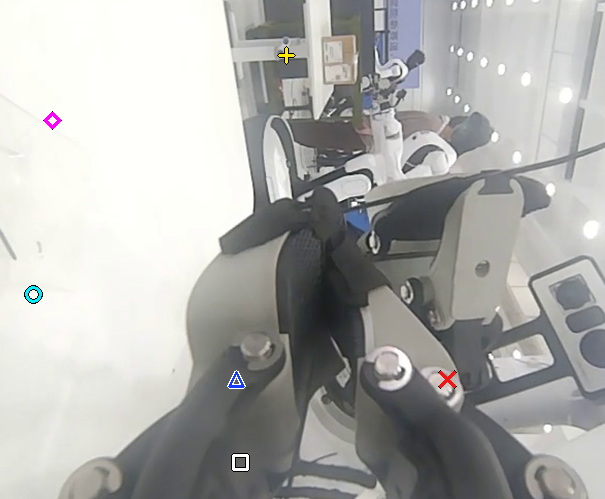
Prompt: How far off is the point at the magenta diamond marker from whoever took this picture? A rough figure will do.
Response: Close to 338 millimetres.

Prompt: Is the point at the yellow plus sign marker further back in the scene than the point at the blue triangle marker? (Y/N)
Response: Y.

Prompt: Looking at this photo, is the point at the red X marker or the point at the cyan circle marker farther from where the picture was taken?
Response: That's the point at the cyan circle marker.

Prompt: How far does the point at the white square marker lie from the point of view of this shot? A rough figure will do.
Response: I'd estimate 86 millimetres.

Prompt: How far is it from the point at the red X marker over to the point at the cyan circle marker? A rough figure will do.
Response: About 302 millimetres, straight-line.

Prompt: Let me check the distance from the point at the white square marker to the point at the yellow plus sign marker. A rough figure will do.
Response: 2139 millimetres or so.

